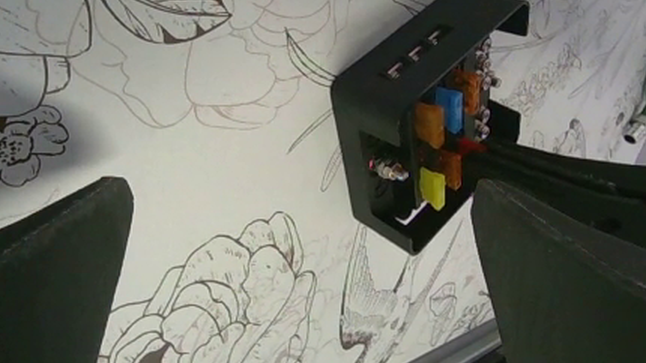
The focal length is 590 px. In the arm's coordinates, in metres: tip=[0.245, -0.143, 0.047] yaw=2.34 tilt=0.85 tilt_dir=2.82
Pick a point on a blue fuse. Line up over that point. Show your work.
Blue fuse: at (448, 98)
Going straight down, the gripper lands at: (181, 126)
Offset right in the image ≈ 0.097 m
Offset up in the image ≈ -0.015 m (measured in the arm's xy plane; from this camera angle, the point appears above the landing spot)
Image right, in the arm's axes = (cos(yaw), sin(yaw)) = (cos(2.34), sin(2.34)) = (-0.696, 0.718)
Image up, in the arm's axes = (-sin(yaw), cos(yaw)) = (-0.718, -0.696)
Move = offset right × image right + offset up × image up = 0.097 × (-0.696, 0.718) + (-0.015) × (-0.718, -0.696) = (-0.057, 0.080) m
New position = tip + move = (0.245, -0.143) + (-0.057, 0.080) = (0.188, -0.063) m
Distance to move = √((-0.057)² + 0.080²) = 0.098 m
Lined up before moving (within 0.02 m)? 0.098 ≥ 0.02, so no
